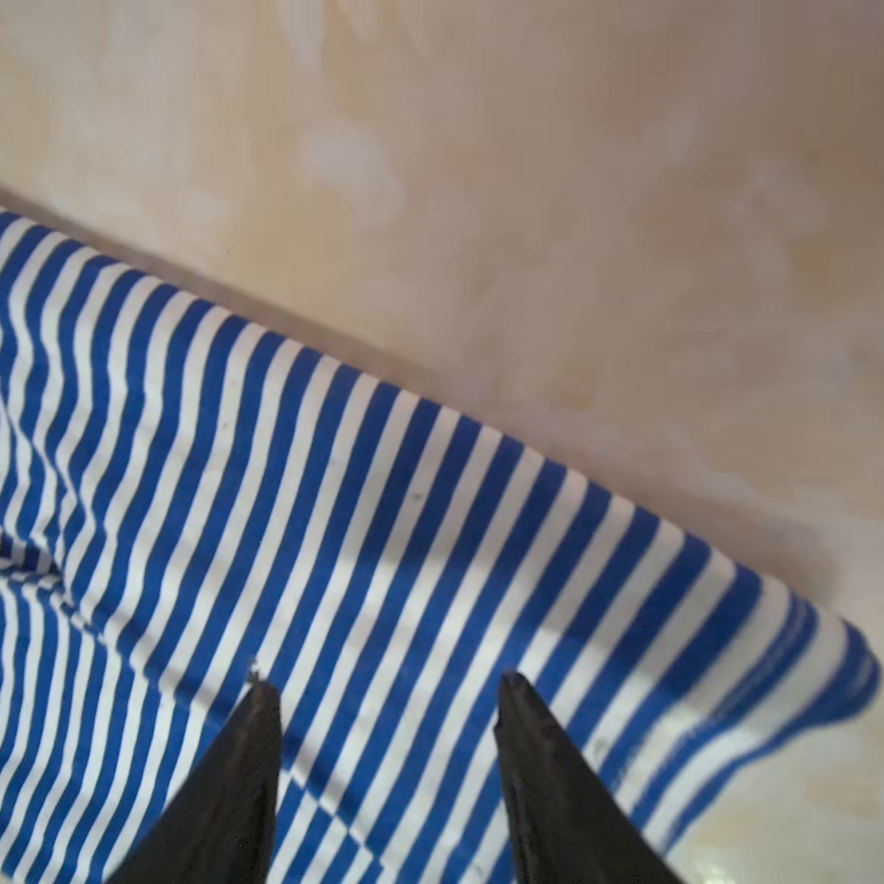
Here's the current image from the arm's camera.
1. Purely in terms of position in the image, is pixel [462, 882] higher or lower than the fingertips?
lower
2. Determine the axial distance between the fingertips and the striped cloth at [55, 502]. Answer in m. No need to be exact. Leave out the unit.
0.06
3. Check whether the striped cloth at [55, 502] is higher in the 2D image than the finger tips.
yes
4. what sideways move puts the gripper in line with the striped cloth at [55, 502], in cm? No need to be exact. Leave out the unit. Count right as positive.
-10
